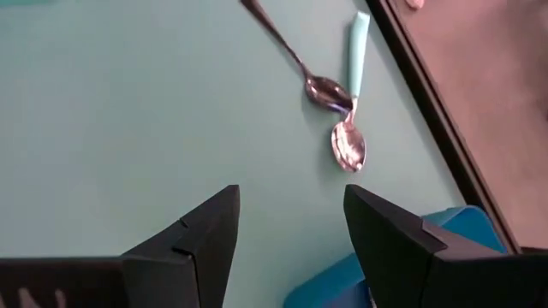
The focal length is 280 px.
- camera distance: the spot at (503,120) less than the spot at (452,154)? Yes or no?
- no
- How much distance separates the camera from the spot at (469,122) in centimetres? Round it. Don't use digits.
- one hundred fifty-six centimetres
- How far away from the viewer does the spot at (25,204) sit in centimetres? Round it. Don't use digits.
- twenty centimetres
